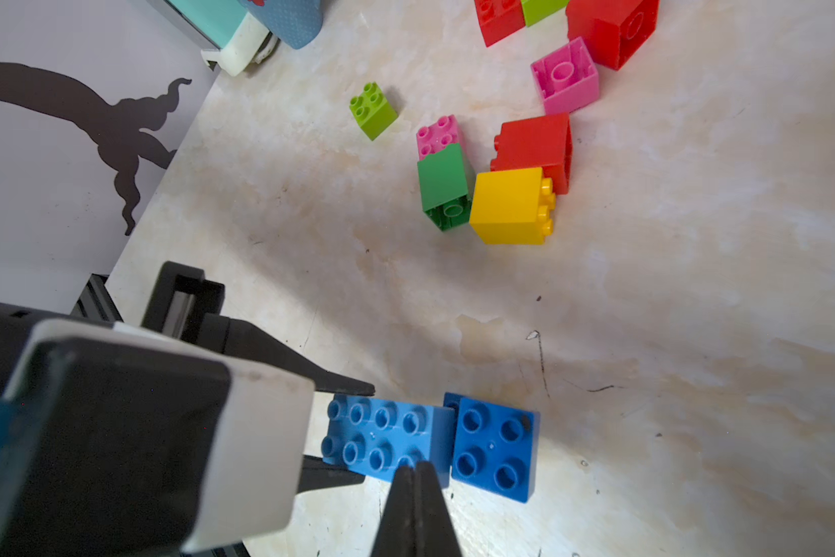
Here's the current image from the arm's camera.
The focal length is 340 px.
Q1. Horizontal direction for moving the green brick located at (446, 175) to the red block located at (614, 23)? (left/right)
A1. right

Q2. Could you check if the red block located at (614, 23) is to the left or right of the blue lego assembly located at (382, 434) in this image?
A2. right

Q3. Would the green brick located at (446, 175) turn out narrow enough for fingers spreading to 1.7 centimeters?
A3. No

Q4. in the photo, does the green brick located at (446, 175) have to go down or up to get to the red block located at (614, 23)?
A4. up

